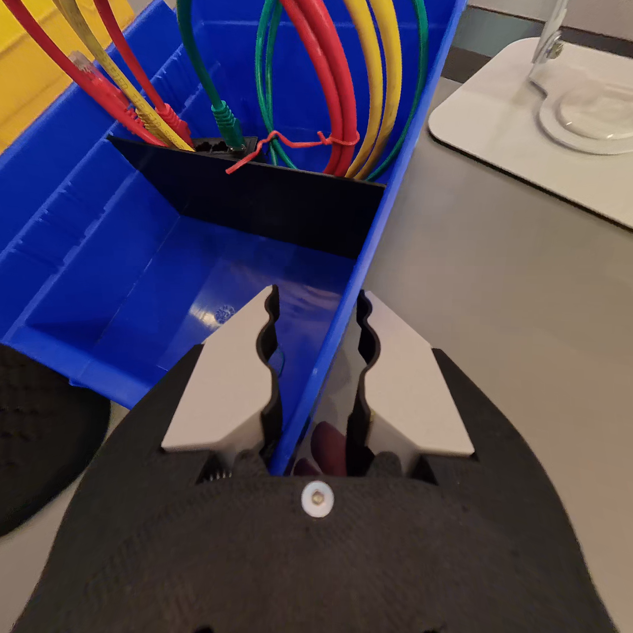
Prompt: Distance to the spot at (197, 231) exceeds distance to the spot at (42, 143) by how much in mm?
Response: 79 mm.

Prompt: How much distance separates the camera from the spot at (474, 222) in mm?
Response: 206 mm.

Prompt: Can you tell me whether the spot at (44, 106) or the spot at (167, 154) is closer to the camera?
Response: The spot at (167, 154).

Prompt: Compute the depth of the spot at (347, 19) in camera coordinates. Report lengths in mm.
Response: 178 mm.

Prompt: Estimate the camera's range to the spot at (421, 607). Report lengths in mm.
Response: 38 mm.

